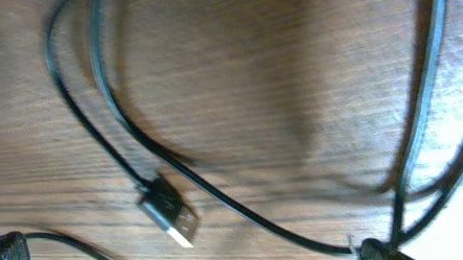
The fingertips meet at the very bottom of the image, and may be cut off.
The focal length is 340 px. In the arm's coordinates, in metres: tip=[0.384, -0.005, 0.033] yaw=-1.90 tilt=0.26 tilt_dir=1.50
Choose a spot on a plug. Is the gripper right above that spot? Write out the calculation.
Plug: at (162, 204)
Where the gripper would land: (221, 172)
Offset right in the image ≈ -0.022 m
Offset up in the image ≈ -0.014 m
Image right, in the arm's axes = (cos(yaw), sin(yaw)) = (cos(-1.90), sin(-1.90)) = (-0.323, -0.946)
Image up, in the arm's axes = (-sin(yaw), cos(yaw)) = (0.946, -0.323)
Move = offset right × image right + offset up × image up = -0.022 × (-0.323, -0.946) + (-0.014) × (0.946, -0.323) = (-0.006, 0.025) m
Goal = tip + move = (0.384, -0.005) + (-0.006, 0.025) = (0.378, 0.020) m
Length of the move = √((-0.006)² + 0.025²) = 0.026 m
Lined up (within 0.02 m)? 0.026 ≥ 0.02, so no
